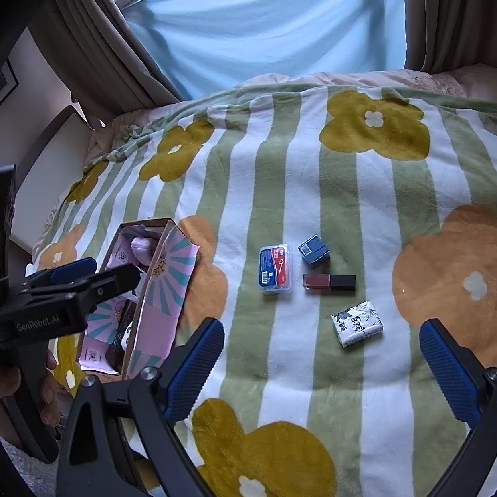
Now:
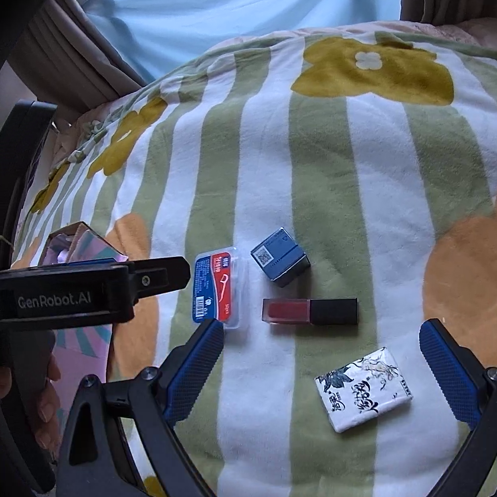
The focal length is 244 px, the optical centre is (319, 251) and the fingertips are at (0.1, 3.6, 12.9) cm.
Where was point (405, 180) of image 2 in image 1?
[387, 211]
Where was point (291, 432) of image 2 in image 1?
[315, 350]
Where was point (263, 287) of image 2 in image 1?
[302, 268]
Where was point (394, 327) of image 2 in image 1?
[375, 293]
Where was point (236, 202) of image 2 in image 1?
[284, 217]
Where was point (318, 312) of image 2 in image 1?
[334, 282]
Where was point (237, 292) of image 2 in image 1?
[288, 270]
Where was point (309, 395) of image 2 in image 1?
[327, 328]
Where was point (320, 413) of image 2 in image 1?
[333, 337]
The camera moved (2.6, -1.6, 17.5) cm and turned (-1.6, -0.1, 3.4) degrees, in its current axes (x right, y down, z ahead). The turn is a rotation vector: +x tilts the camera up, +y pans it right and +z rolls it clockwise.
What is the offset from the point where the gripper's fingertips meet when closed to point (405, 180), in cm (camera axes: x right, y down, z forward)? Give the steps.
In image 1: (387, 211)
Lens distortion: too large to triangulate
Depth by eye ~ 22.0 cm
Right of the camera ~ 8.3 cm
Down from the camera ~ -7.0 cm
Offset = (right, down, depth) - fingertips = (8.3, -7.0, 22.0) - (0.1, 3.6, 12.9) = (8.2, -10.6, 9.1) cm
Would closing now pinch that exact spot? no
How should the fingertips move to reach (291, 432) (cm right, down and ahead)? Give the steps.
In image 1: (315, 350)
Lens distortion: too large to triangulate
Depth by eye ~ 16.0 cm
Right of the camera ~ -2.3 cm
Down from the camera ~ 14.9 cm
Offset = (right, down, depth) - fingertips = (-2.3, 14.9, 16.0) - (0.1, 3.6, 12.9) = (-2.4, 11.3, 3.1) cm
Would closing now pinch that exact spot? no
